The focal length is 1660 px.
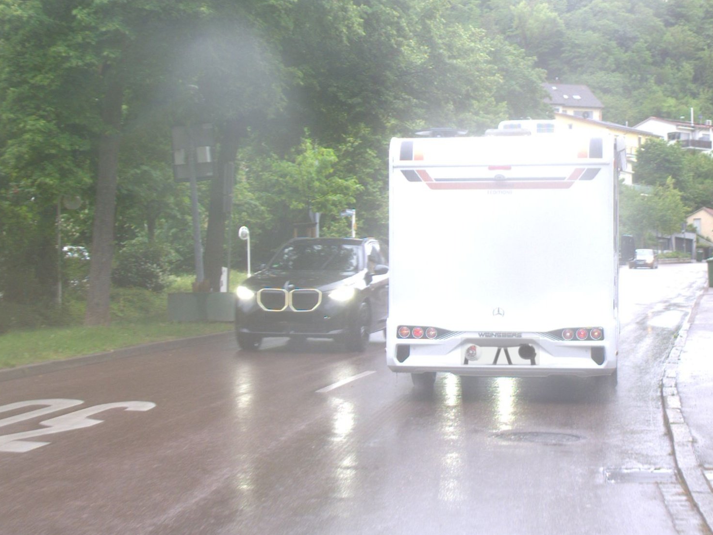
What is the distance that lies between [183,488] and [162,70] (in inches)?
560

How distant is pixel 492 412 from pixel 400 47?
16.9 meters

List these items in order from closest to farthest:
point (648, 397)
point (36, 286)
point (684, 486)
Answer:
point (684, 486) < point (648, 397) < point (36, 286)

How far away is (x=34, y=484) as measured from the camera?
1072 centimetres

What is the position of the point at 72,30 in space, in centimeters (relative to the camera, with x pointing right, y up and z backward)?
(-424, 351, -2472)

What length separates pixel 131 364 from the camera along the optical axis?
21.2 meters

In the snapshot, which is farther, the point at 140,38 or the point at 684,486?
the point at 140,38

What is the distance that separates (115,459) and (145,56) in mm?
13503

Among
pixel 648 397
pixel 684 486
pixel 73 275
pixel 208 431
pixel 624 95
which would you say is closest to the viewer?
pixel 684 486

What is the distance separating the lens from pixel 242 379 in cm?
1900

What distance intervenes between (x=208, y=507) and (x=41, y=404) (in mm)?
6222

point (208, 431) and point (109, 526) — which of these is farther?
point (208, 431)

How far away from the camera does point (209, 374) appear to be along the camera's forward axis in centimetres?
1964

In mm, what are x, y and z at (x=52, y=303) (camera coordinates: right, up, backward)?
(-6451, -758, -35233)

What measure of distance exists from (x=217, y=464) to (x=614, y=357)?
17.3 feet

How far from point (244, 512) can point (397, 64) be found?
74.8 ft

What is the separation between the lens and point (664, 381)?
19.1 metres

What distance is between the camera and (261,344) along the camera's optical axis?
80.0 ft

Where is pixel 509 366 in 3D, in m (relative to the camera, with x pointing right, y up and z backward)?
(1.44, -0.93, -15.76)

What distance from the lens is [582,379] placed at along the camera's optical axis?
15.7 m

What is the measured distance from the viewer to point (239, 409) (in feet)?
52.1

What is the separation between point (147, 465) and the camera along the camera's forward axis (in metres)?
11.5

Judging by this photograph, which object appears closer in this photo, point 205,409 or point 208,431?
point 208,431
